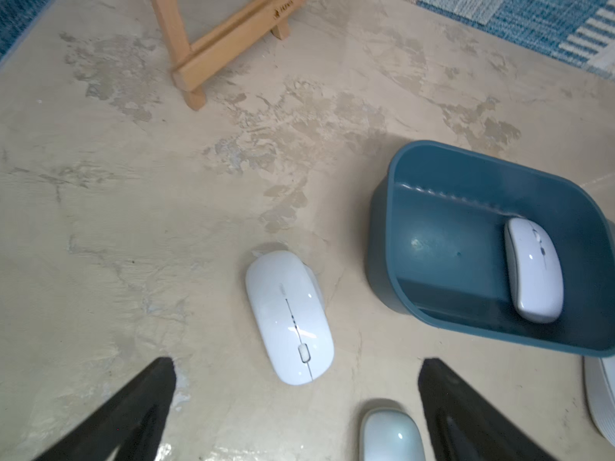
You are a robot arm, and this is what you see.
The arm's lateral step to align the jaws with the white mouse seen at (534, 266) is 25.1 cm to the right.
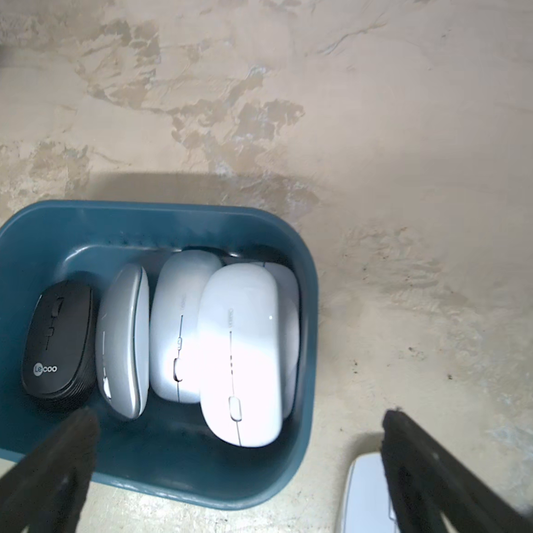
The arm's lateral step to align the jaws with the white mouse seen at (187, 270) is 4.3 cm to the left.
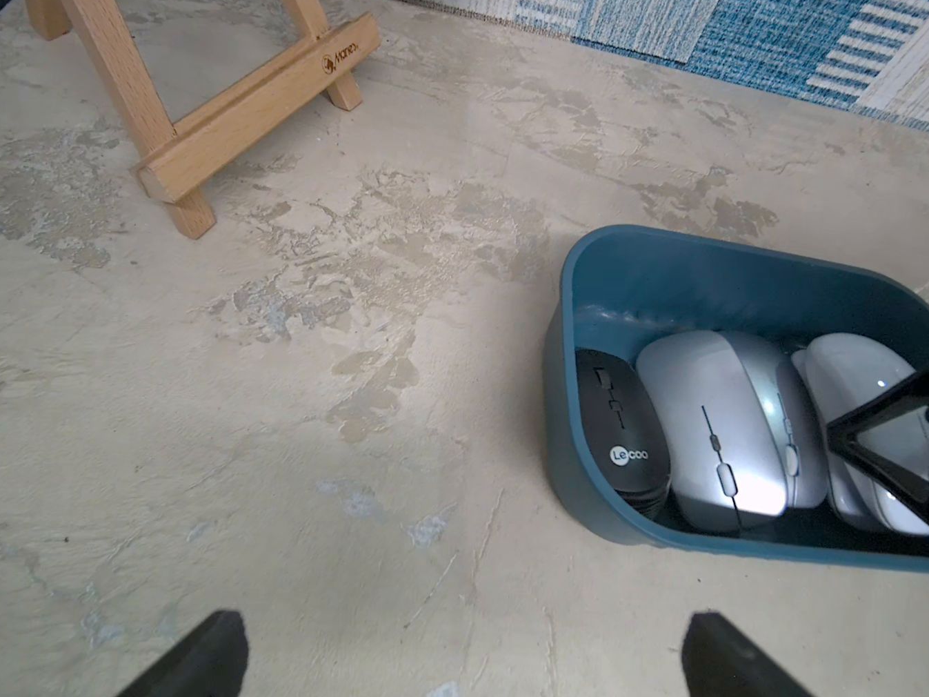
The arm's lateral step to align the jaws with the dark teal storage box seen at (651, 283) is 11.2 cm to the right.
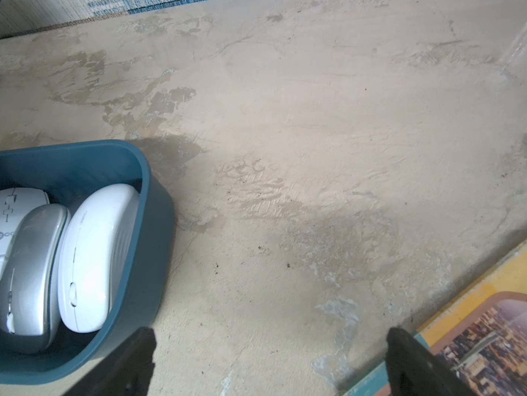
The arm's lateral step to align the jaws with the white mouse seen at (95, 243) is 13.2 cm to the left.
